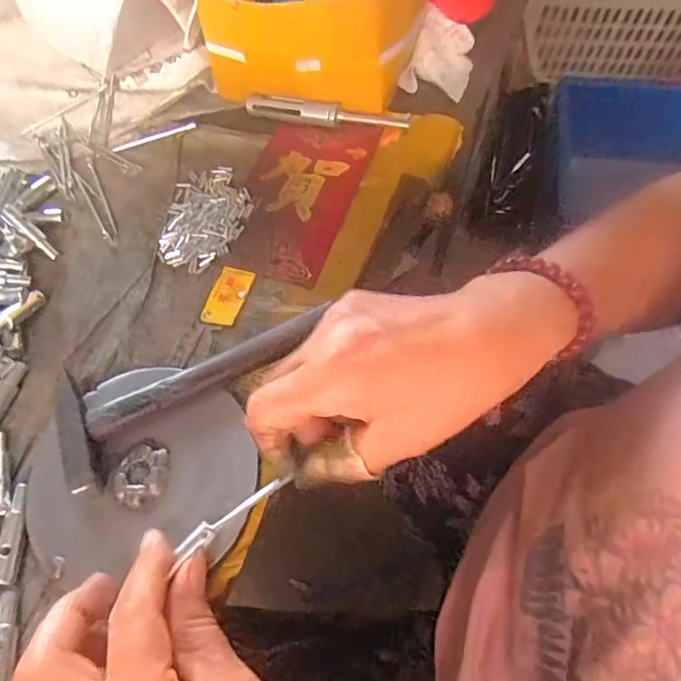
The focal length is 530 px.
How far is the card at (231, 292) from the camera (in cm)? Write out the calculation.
Opposite edges: (240, 269), (214, 326)
Physical size across the view ~ 4.3 cm
Size in pixels = sqrt((240 - 214)**2 + (326 - 269)**2) = 63 px
Distance = focal length * physical size / size in pixels = 530 * 4.3 / 63 = 36.2 cm
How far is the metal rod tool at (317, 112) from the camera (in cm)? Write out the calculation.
Opposite edges: (244, 106), (409, 127)
Physical size across the view ~ 13.5 cm
Size in pixels = sqrt((409 - 244)**2 + (127 - 106)**2) = 166 px
Distance = focal length * physical size / size in pixels = 530 * 13.5 / 166 = 43.1 cm
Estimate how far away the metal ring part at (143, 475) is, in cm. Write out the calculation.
Opposite edges: (141, 442), (141, 509)
Physical size across the view ~ 3.7 cm
Size in pixels = 509 - 442 = 67 px
Distance = focal length * physical size / size in pixels = 530 * 3.7 / 67 = 29.3 cm
